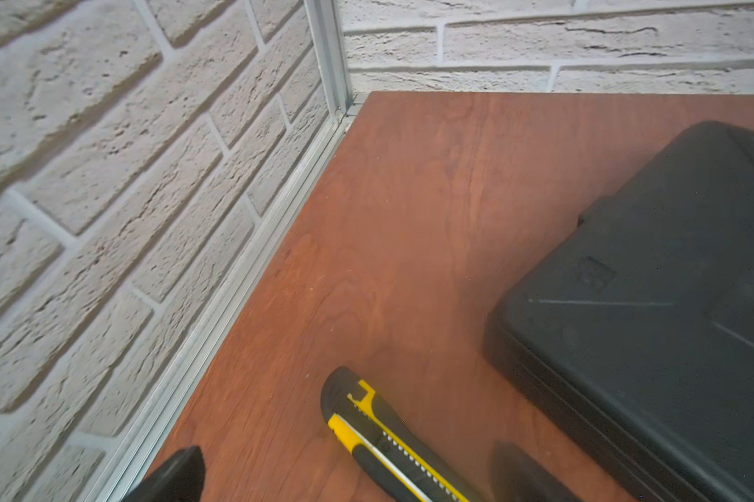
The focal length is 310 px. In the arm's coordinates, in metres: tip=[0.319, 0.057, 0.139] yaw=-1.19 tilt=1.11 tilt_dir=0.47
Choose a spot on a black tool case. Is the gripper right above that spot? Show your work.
Black tool case: pixel (678, 306)
Spot straight below the gripper: (384, 487)
Error right in the image ≈ 0.166 m
Error up in the image ≈ 0.069 m
Image right, in the arm's axes = (cos(yaw), sin(yaw)) = (cos(-1.19), sin(-1.19)) = (0.372, -0.928)
Image up, in the arm's axes = (-sin(yaw), cos(yaw)) = (0.928, 0.372)
Move = error right · image right + error up · image up = 0.166 · (0.372, -0.928) + 0.069 · (0.928, 0.372) = (0.126, -0.128) m
Target = tip + move = (0.319, 0.057) + (0.126, -0.128) = (0.445, -0.071) m
Distance to move = √(0.126² + (-0.128)²) = 0.180 m
Lined up (within 0.02 m)? 0.180 ≥ 0.02, so no
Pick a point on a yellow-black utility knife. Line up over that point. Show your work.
Yellow-black utility knife: pixel (407, 455)
Spot straight below the gripper: (384, 487)
Error right in the image ≈ 0.015 m
Error up in the image ≈ 0.017 m
Image right, in the arm's axes = (cos(yaw), sin(yaw)) = (cos(-1.19), sin(-1.19)) = (0.372, -0.928)
Image up, in the arm's axes = (-sin(yaw), cos(yaw)) = (0.928, 0.372)
Move = error right · image right + error up · image up = 0.015 · (0.372, -0.928) + 0.017 · (0.928, 0.372) = (0.021, -0.008) m
Target = tip + move = (0.319, 0.057) + (0.021, -0.008) = (0.340, 0.049) m
Distance to move = √(0.021² + (-0.008)²) = 0.022 m
Lined up before the move (within 0.02 m)? 0.022 ≥ 0.02, so no
